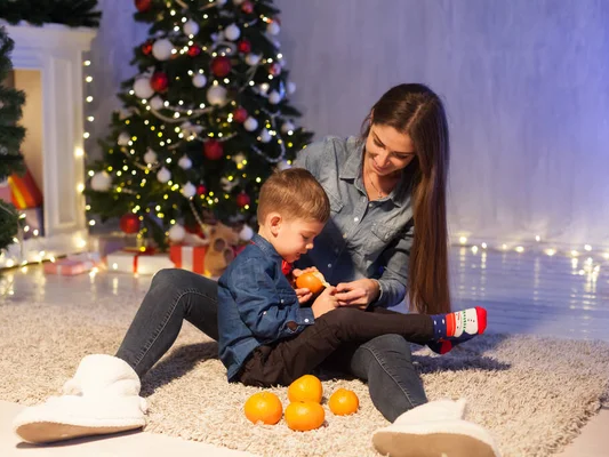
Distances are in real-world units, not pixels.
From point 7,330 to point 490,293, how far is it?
204 cm

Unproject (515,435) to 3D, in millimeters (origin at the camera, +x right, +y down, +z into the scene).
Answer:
(486, 477, 2119)

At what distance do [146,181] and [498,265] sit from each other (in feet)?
6.04

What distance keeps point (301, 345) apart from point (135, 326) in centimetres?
44

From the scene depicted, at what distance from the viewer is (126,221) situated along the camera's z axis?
15.2 ft

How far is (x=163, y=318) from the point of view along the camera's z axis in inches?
95.7

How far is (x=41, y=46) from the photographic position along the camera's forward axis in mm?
4524

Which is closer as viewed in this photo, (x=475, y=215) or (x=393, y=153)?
(x=393, y=153)

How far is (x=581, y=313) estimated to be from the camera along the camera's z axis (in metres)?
3.62

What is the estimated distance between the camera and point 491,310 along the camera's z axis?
3.67 meters

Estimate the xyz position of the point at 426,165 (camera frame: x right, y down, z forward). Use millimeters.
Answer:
(335, -174, 2527)

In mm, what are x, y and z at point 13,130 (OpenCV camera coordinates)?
(-1049, -352, 3319)

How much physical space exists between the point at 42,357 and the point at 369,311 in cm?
99

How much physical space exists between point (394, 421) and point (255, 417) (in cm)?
33

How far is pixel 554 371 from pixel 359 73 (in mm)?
3117

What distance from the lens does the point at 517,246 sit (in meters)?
5.27

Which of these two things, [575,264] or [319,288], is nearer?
[319,288]

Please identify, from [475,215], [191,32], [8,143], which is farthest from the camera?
[475,215]

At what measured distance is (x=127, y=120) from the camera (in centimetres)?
454

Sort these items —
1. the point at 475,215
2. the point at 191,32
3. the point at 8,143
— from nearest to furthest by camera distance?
the point at 8,143
the point at 191,32
the point at 475,215

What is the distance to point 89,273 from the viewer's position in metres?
4.40

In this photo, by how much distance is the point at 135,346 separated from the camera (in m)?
2.38

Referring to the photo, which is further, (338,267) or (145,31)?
(145,31)
